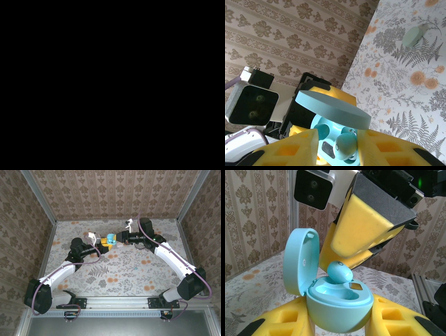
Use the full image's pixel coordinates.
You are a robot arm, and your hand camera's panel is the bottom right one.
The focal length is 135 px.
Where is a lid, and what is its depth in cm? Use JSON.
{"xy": [299, 260], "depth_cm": 6.3}
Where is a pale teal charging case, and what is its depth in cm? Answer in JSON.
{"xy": [339, 308], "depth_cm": 6.0}
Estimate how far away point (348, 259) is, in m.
0.126
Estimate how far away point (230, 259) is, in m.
0.531
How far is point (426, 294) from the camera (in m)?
0.576
